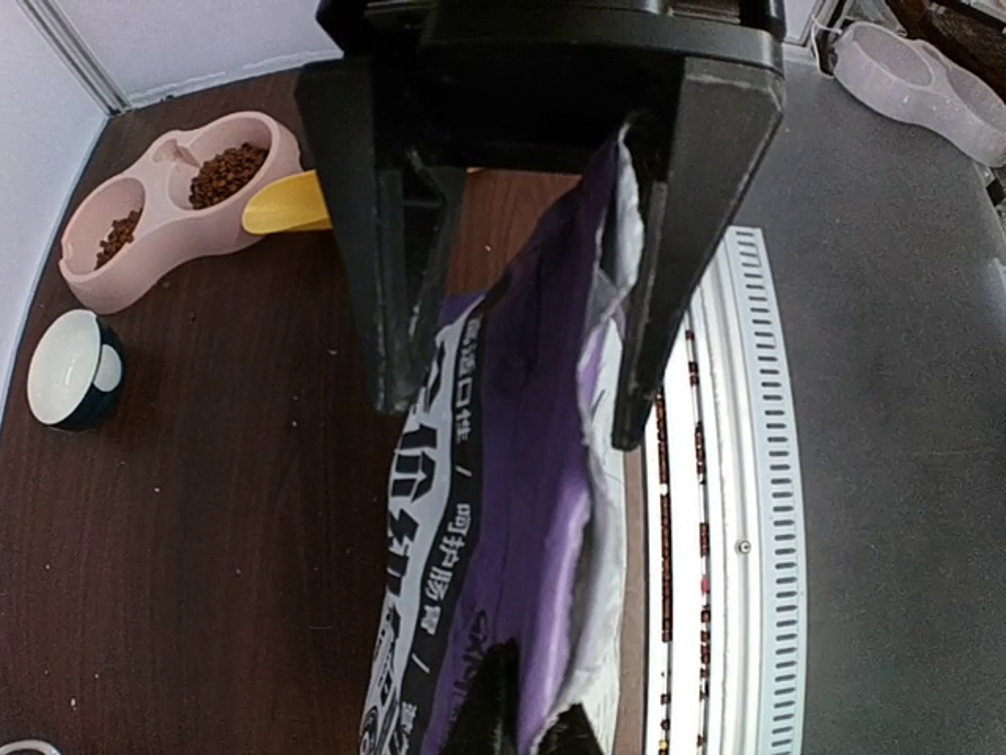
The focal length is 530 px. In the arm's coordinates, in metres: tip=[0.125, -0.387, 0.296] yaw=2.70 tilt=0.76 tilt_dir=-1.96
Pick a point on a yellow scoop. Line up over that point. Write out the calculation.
Yellow scoop: at (291, 203)
Spot straight below the gripper: (539, 599)
Offset right in the picture ≈ -0.212 m
Offset up in the picture ≈ 0.310 m
Picture right, in the arm's axes = (cos(yaw), sin(yaw)) = (cos(2.70), sin(2.70)) = (-0.904, 0.427)
Picture up, in the arm's axes = (-sin(yaw), cos(yaw)) = (-0.427, -0.904)
Move = offset right · picture right + offset up · picture up = -0.212 · (-0.904, 0.427) + 0.310 · (-0.427, -0.904) = (0.059, -0.371) m
Goal = tip + move = (0.125, -0.387) + (0.059, -0.371) = (0.184, -0.758) m
Length of the move = √(0.059² + (-0.371)²) = 0.376 m
Lined up already (within 0.02 m)? 0.376 ≥ 0.02, so no
